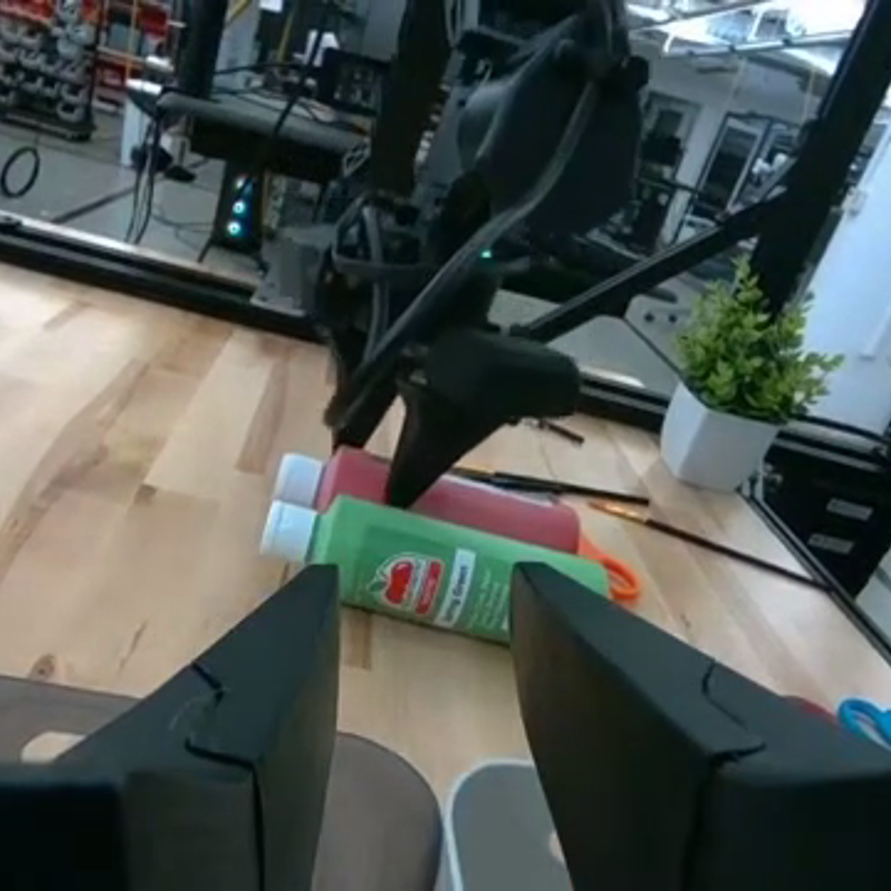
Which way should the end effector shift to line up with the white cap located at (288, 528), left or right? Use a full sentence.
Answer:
Horizontally, the white cap located at (288, 528) is offset from the gripper to the left.
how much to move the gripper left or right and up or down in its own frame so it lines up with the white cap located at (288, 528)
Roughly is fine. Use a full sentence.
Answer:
The alignment correction needed for the white cap located at (288, 528) in the gripper frame is 4 cm to the left and 11 cm down.
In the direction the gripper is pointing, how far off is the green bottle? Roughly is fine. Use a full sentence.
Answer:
Looking down the gripper's axis, the fingertips are behind the green bottle by 23 cm.
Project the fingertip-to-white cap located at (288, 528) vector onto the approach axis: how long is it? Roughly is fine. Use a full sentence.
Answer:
The white cap located at (288, 528) lies ahead of the gripper tips, along the gripper axis, by 24 cm.
